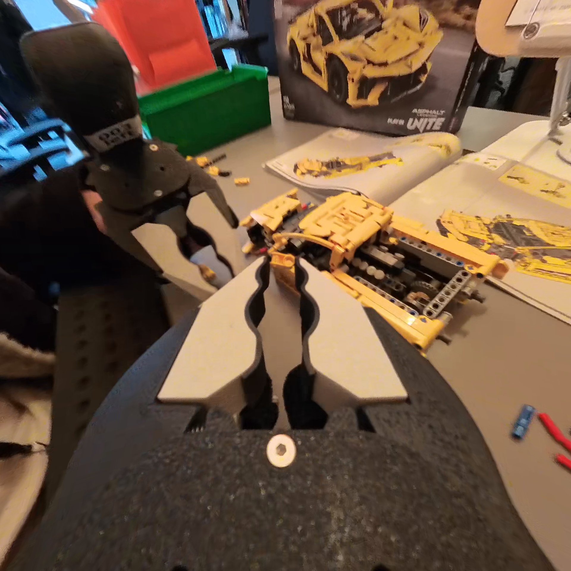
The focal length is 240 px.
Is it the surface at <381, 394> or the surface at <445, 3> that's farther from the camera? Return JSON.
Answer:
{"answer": "surface at <445, 3>"}
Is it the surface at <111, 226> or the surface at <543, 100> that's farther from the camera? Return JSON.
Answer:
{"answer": "surface at <543, 100>"}
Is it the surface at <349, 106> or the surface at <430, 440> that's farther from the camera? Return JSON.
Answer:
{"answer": "surface at <349, 106>"}
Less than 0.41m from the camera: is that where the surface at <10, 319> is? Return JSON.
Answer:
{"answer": true}
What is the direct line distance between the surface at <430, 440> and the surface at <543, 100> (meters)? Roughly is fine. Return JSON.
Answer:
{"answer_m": 2.62}
